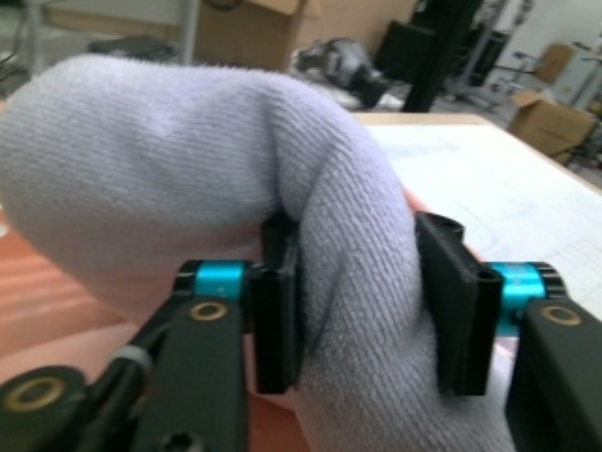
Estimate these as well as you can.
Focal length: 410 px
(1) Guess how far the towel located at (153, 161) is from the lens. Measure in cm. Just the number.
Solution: 10.5
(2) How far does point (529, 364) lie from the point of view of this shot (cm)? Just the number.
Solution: 6.7
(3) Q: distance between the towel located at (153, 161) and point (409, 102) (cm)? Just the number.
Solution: 158.2
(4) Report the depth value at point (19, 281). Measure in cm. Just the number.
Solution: 21.0
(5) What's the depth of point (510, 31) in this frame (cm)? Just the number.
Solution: 346.3
